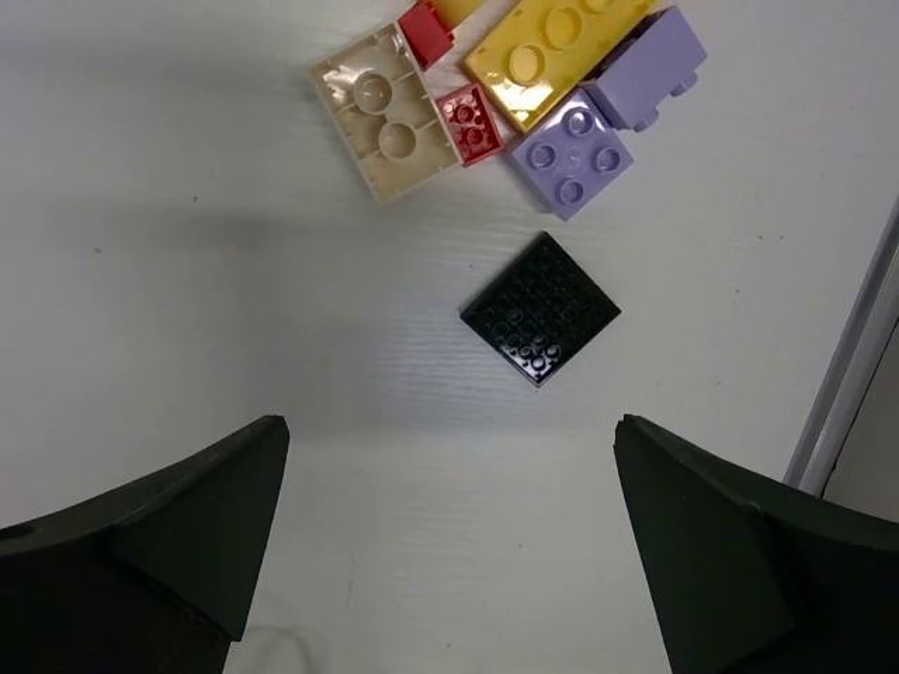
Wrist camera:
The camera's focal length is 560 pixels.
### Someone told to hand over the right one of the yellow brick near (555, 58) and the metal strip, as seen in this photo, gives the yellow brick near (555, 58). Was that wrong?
Yes.

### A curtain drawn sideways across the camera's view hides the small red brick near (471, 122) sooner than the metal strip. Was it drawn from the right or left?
Left.

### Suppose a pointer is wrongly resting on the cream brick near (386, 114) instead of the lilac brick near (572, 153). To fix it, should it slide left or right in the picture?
Right.

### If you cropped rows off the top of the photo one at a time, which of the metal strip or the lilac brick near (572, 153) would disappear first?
The lilac brick.

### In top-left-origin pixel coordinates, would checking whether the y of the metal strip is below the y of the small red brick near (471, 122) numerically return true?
No.

